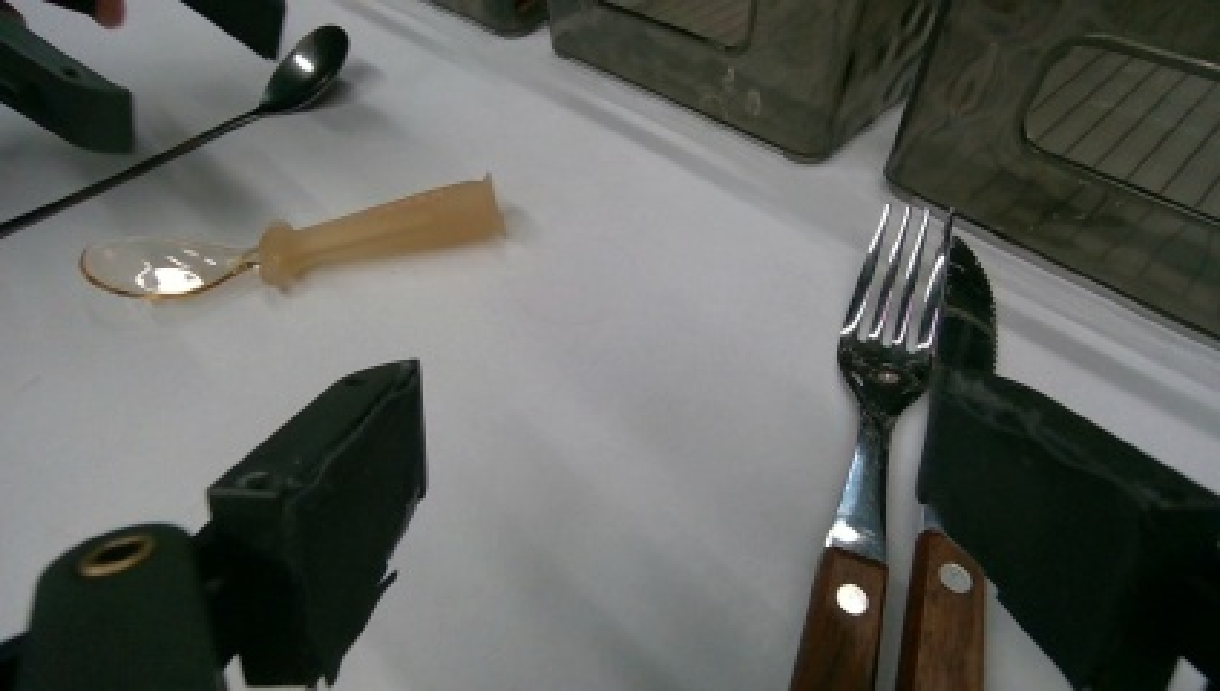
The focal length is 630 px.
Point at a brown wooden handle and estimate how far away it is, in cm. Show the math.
Location: (841, 640)
Endpoints: (805, 617), (882, 630)
Span in the image = √((882 - 805)² + (630 - 617)²) = 78 px
Real span ≈ 1.4 cm
Depth = focal length · real span / span in the image = 630 · 1.4 / 78 = 11.3 cm
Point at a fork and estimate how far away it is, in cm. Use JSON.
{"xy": [881, 352], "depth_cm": 16.8}
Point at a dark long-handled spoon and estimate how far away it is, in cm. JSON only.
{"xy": [312, 64], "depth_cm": 27.4}
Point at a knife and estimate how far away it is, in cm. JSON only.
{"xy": [948, 597], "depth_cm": 12.2}
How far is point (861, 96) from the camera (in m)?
0.220
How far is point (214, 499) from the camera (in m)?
0.060
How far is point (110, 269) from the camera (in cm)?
20.3
